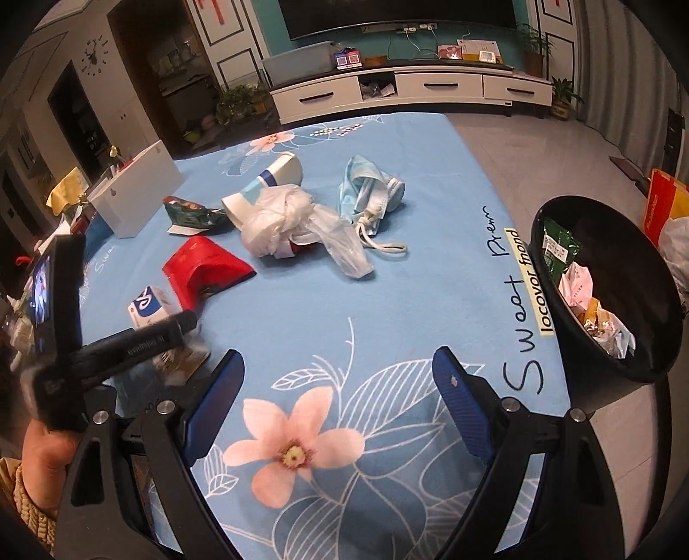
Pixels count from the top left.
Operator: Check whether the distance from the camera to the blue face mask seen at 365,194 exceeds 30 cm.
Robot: No
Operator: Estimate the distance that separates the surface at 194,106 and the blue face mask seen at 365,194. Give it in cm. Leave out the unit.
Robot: 370.1
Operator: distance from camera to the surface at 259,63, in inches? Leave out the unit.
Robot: 57.5
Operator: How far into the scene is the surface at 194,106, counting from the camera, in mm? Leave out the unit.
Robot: 2512
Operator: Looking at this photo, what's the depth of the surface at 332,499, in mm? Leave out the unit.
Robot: 117
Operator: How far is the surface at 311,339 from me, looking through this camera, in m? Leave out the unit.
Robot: 0.190
